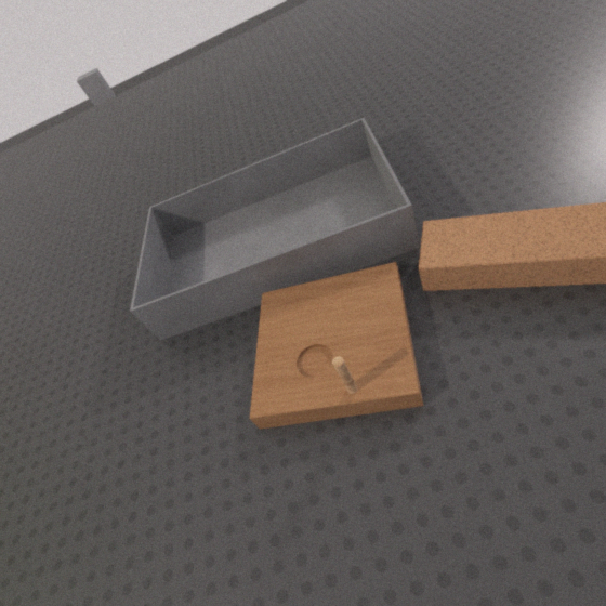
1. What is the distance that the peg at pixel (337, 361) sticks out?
approx. 0.034 m
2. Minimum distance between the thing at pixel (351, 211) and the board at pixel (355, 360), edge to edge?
approx. 0.005 m
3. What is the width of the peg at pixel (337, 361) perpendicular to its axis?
approx. 0.007 m
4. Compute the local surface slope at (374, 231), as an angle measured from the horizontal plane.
approx. 90 degrees
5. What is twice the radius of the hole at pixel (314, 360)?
approx. 0.027 m
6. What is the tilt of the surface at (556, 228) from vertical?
approx. 90 degrees
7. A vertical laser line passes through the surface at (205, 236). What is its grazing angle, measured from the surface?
approx. 90 degrees
